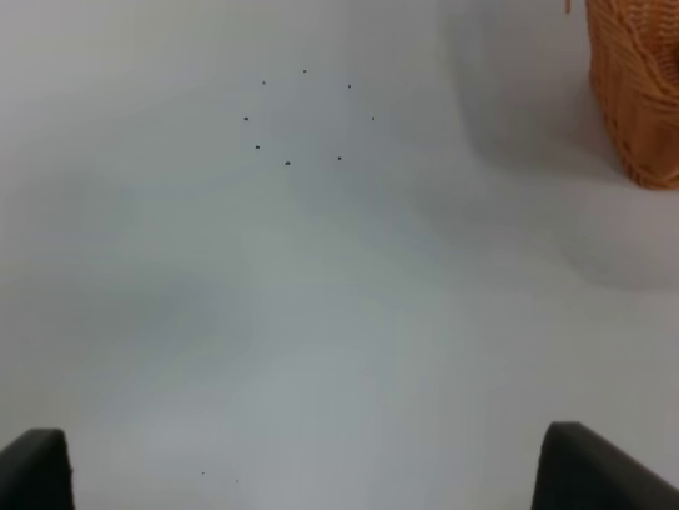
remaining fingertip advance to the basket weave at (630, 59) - 0.331 m
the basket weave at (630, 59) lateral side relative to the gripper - right
